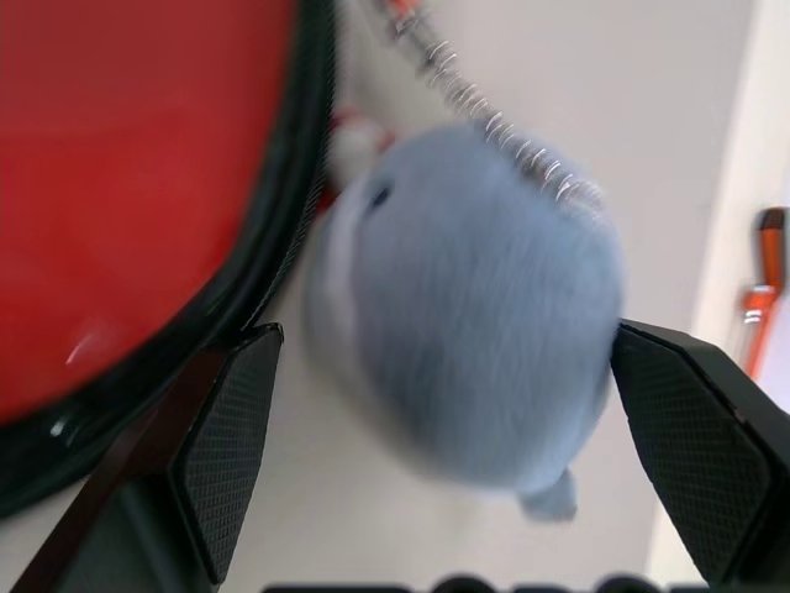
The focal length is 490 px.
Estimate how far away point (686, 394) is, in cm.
7.6
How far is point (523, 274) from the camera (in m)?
0.09
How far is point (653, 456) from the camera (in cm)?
8.5
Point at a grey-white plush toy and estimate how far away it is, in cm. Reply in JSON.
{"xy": [483, 309], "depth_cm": 8.5}
